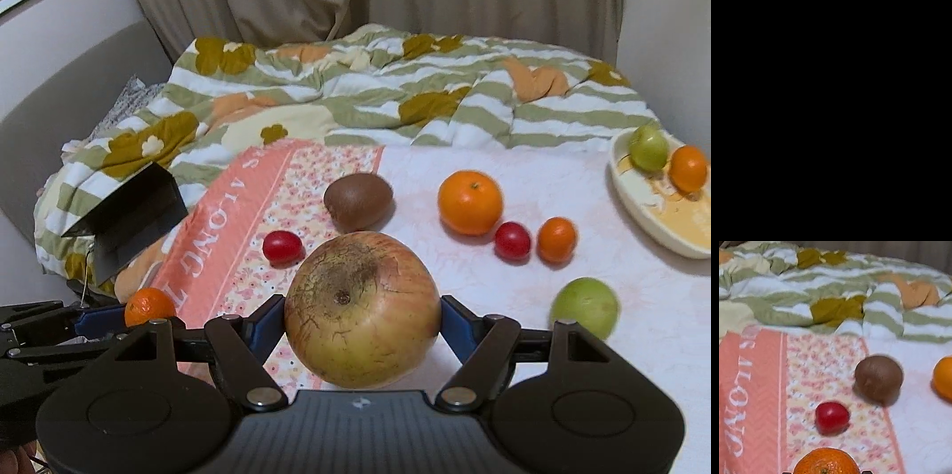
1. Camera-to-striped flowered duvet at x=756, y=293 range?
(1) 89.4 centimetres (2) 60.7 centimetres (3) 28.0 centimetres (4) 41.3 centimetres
1
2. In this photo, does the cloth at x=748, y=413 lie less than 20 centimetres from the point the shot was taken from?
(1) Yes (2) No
2
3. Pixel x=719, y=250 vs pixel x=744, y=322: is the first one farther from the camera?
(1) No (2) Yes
2
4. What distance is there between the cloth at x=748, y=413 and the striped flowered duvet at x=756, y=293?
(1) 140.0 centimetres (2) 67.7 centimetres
2
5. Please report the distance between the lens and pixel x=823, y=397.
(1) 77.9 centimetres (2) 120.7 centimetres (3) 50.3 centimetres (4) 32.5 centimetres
4
